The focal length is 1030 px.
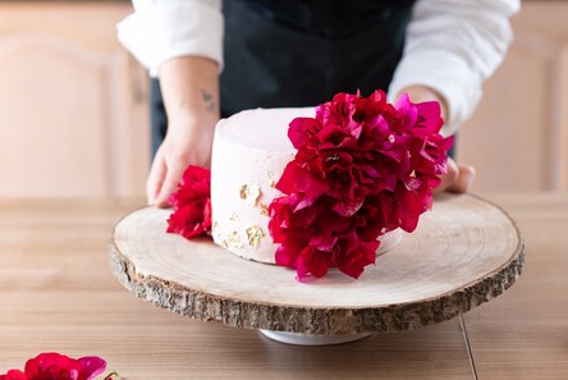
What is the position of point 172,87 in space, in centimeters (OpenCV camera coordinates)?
(-14, -13, 127)

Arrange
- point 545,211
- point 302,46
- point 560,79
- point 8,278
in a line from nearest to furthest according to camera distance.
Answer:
point 8,278
point 545,211
point 302,46
point 560,79

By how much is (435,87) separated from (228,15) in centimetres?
42

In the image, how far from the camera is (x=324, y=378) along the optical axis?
88 cm

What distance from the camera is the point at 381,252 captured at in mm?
952

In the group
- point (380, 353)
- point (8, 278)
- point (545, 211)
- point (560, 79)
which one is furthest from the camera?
point (560, 79)

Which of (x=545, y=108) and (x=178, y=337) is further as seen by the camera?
(x=545, y=108)

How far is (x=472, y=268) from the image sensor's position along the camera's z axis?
0.91 m

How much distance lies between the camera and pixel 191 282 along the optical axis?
0.88m

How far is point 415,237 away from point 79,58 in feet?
5.11

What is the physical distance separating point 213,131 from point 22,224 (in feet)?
0.98

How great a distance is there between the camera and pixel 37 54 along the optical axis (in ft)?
7.86

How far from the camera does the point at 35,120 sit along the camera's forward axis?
2.43 metres

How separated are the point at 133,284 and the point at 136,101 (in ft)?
5.02

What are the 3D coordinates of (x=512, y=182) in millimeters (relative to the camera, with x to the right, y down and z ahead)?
(546, -18, 2453)

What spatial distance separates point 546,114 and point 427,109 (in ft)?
5.19

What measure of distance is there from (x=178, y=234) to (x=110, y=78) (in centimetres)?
146

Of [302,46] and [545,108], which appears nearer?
[302,46]

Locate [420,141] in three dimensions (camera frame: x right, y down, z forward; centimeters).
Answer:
(11, -4, 86)

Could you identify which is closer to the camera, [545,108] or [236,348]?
[236,348]

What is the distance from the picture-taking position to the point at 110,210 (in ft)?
4.55

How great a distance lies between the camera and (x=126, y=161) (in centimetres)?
245

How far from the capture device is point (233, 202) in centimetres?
95
